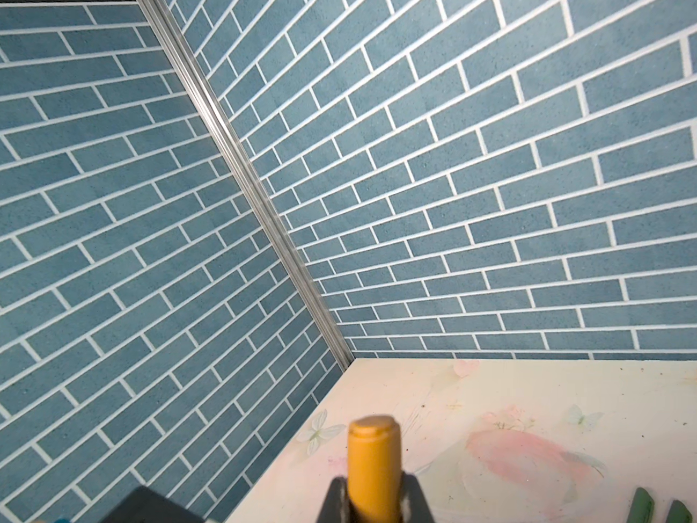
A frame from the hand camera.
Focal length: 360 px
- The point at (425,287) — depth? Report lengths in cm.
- Estimated at 68.8 cm.
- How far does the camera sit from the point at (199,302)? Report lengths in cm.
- I'd estimate 72.2 cm.
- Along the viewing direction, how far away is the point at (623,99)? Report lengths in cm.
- The point at (623,99) sits about 39.8 cm away.
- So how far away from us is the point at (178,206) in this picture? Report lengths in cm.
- It's 72.6 cm away.
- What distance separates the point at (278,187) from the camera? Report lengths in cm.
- Approximately 80.8 cm.
